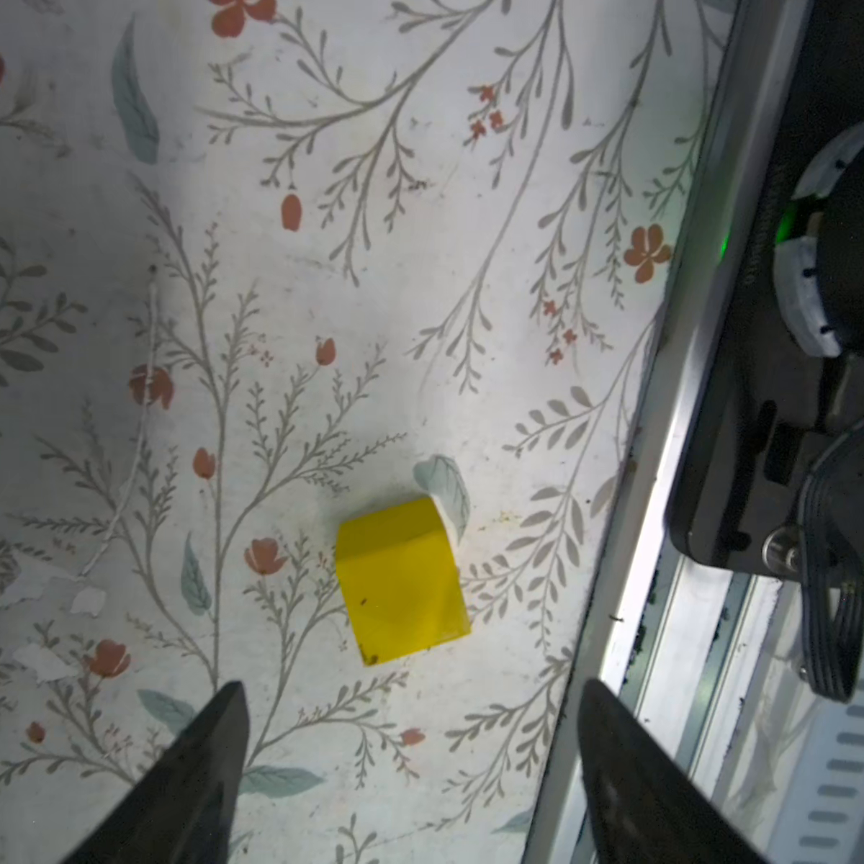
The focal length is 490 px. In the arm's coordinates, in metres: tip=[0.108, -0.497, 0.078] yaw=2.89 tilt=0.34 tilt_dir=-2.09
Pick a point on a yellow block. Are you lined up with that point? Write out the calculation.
Yellow block: at (394, 559)
Where the gripper would land: (396, 622)
Error right in the image ≈ 0.000 m
Error up in the image ≈ 0.016 m
Image right, in the arm's axes = (cos(yaw), sin(yaw)) = (cos(2.89), sin(2.89)) = (-0.969, 0.249)
Image up, in the arm's axes = (-sin(yaw), cos(yaw)) = (-0.249, -0.969)
Move = error right × image right + error up × image up = 0.000 × (-0.969, 0.249) + 0.016 × (-0.249, -0.969) = (-0.004, -0.016) m
Goal = tip + move = (0.108, -0.497) + (-0.004, -0.016) = (0.104, -0.513) m
Distance to move = √((-0.004)² + (-0.016)²) = 0.016 m
Lined up (within 0.02 m)? 0.016 < 0.02, so yes
